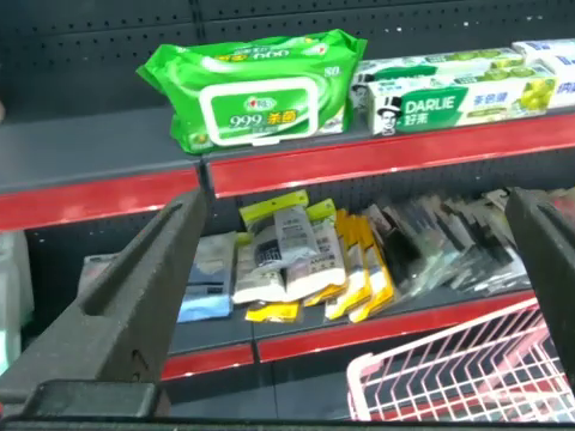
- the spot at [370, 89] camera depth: 415 mm
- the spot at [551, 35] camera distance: 657 mm
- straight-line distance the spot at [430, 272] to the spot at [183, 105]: 544 mm
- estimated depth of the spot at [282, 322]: 731 mm
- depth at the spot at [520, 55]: 461 mm
